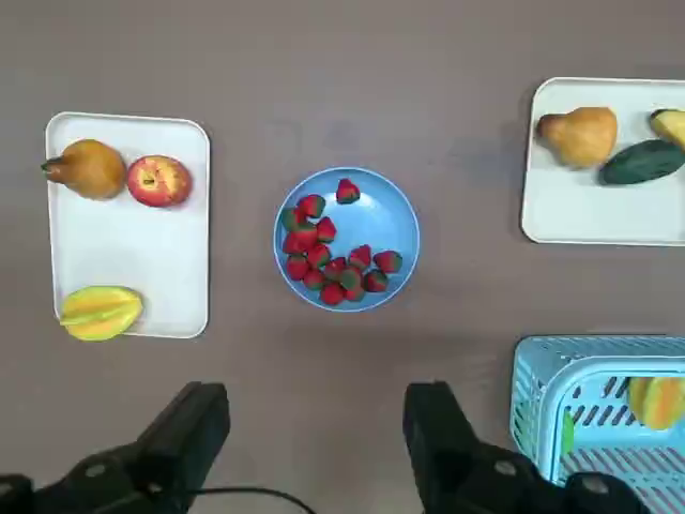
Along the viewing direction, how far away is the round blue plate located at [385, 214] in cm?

57.6 centimeters

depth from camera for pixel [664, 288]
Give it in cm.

59.9 centimeters

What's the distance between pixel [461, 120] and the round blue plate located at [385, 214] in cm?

16.3 centimeters

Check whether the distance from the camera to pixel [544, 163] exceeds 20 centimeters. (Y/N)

Y

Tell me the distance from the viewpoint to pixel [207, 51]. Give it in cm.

54.3 centimeters

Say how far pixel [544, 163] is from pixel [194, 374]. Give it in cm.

58.9 centimeters

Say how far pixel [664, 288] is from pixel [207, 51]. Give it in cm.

72.4 centimeters

